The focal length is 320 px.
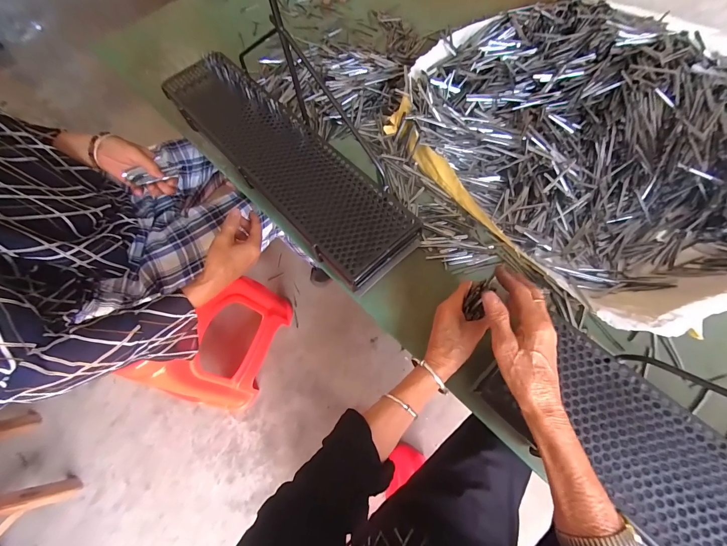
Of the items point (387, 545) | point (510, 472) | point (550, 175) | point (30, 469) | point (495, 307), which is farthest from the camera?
point (30, 469)

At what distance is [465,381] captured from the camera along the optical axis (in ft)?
1.436

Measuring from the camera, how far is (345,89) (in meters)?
0.686

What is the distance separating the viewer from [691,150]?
498mm

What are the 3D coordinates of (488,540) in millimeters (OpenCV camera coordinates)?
(169, 362, 431)

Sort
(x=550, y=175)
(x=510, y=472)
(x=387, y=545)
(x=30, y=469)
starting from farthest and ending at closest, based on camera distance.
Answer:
1. (x=30, y=469)
2. (x=550, y=175)
3. (x=510, y=472)
4. (x=387, y=545)

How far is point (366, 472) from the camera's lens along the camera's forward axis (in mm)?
366

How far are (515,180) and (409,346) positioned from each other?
0.341 meters

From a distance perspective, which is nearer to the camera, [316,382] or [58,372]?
[58,372]

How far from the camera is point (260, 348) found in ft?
3.200

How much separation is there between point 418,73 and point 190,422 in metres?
1.175

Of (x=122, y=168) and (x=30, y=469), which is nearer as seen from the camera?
(x=122, y=168)

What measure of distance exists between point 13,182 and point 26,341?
212 mm

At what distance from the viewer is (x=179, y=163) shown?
750mm

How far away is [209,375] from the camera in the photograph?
825 mm

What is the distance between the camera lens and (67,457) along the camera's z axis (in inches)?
41.17

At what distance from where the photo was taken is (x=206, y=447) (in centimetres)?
99.7

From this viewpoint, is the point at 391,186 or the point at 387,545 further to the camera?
the point at 391,186

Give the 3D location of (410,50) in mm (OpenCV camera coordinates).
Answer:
(111, -521, 743)

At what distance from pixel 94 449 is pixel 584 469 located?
140.1cm

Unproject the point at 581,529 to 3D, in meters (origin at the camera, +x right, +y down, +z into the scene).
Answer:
(0.193, 0.227, 0.281)

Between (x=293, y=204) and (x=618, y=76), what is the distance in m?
0.622

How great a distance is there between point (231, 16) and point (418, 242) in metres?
0.823
